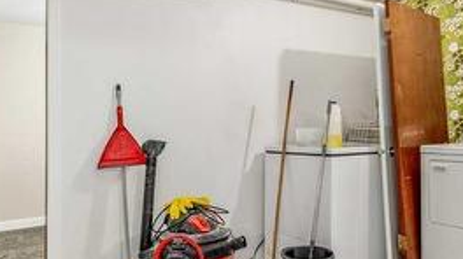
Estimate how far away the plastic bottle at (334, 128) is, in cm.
311.9
